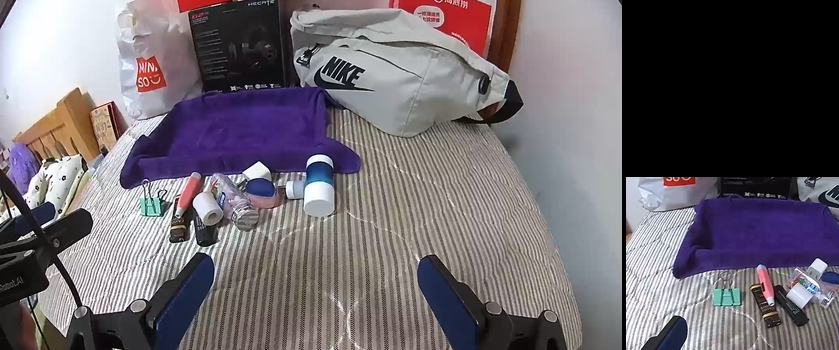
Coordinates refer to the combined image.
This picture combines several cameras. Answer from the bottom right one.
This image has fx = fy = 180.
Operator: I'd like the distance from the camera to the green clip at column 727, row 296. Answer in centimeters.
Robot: 27.5
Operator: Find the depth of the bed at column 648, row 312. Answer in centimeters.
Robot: 27.3
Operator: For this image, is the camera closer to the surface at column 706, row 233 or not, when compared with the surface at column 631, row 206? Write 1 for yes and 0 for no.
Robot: 1
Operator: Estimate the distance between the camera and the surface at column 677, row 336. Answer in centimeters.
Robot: 9.5
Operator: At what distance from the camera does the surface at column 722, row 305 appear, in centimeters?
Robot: 27.7
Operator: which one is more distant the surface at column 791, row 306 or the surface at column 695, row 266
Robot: surface at column 695, row 266
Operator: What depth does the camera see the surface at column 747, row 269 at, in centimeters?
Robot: 33.0
